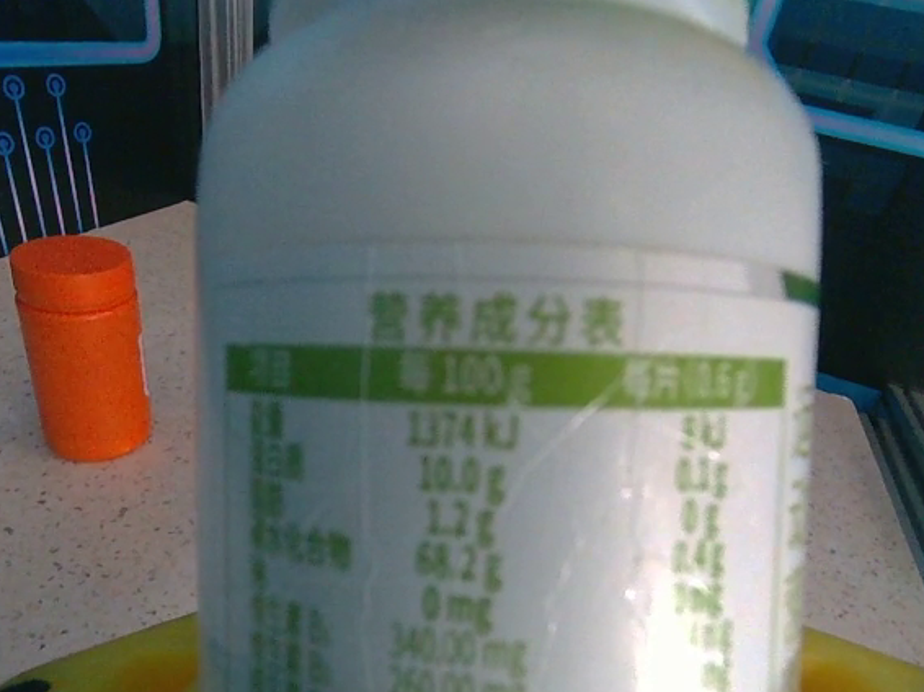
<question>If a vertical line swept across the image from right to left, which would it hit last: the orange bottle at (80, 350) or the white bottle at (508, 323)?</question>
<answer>the orange bottle</answer>
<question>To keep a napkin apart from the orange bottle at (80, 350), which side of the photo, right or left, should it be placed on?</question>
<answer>right</answer>
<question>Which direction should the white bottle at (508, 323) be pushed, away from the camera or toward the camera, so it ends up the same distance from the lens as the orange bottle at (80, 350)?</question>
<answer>away from the camera</answer>
